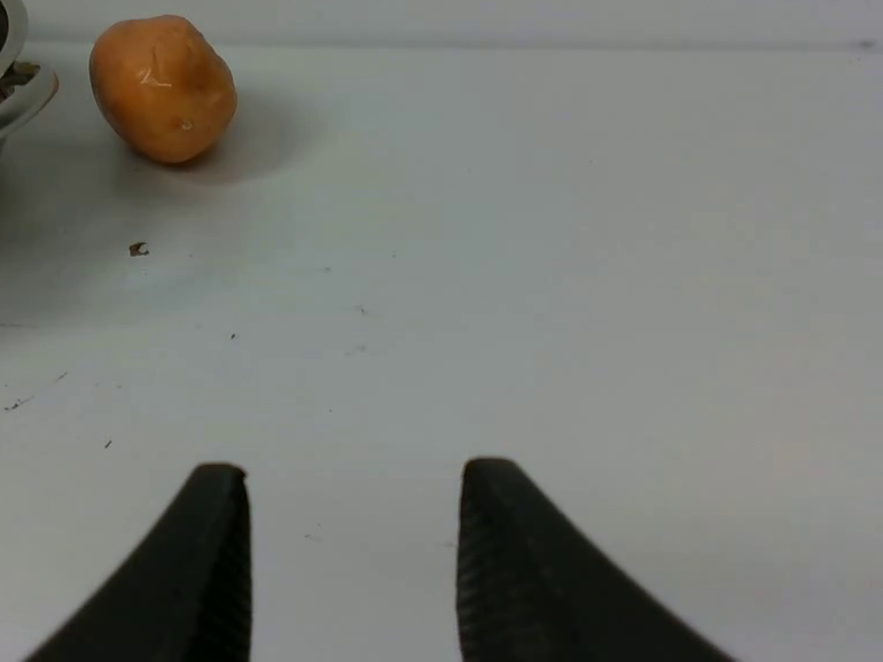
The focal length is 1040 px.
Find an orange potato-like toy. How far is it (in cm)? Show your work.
Position in the image: (165, 95)
Opposite edges: (111, 27), (212, 146)
Size in the image = √((212 − 111)² + (146 − 27)²) = 156 px
Actual size ≈ 7.0 cm
Depth = focal length × actual size / size in the image = 1040 × 7.0 / 156 = 46.7 cm
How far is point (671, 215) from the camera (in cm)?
42.9
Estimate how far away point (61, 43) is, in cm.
60.6
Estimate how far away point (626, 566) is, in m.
0.291
